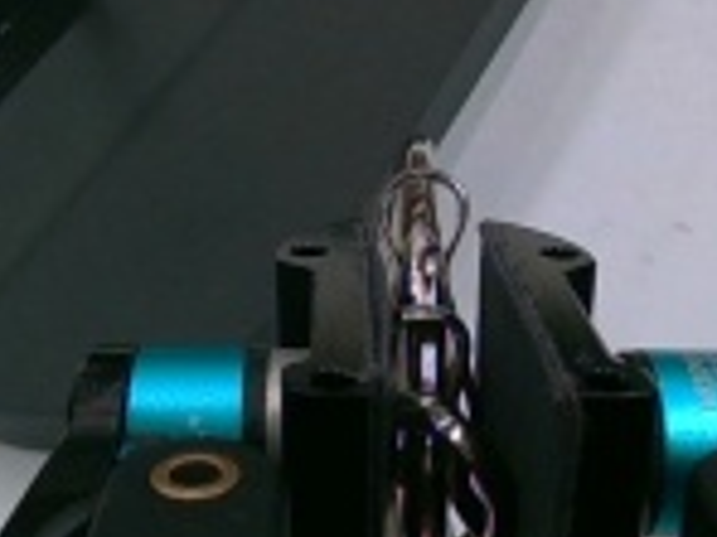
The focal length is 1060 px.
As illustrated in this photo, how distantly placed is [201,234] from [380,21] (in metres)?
0.10

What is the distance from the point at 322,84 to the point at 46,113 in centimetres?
8.8

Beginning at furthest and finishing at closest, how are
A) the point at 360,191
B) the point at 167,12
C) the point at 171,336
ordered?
the point at 167,12 → the point at 360,191 → the point at 171,336

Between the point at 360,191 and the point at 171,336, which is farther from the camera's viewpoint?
the point at 360,191

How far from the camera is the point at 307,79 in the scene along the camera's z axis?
33.2cm

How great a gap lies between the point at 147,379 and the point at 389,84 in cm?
25.4

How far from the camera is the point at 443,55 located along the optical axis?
0.33 m

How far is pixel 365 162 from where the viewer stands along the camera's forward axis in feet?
1.03

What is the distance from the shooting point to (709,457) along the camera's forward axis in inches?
2.93

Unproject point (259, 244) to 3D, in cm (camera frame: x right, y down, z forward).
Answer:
(-2.9, -0.7, 30.3)

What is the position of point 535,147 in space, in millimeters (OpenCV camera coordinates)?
(52, -36, 315)

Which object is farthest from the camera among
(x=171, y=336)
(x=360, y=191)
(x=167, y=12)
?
(x=167, y=12)

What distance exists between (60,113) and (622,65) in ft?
0.58

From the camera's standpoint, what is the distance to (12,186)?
31.8 centimetres

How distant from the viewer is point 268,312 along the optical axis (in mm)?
291

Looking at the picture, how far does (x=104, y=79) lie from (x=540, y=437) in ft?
0.93

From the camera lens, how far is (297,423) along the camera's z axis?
0.08m

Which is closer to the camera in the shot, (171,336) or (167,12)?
(171,336)

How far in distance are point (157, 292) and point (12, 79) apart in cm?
9.8

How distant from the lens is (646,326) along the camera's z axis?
0.930 ft

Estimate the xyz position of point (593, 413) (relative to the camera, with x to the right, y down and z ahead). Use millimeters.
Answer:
(17, 11, 77)

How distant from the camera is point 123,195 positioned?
0.31 meters
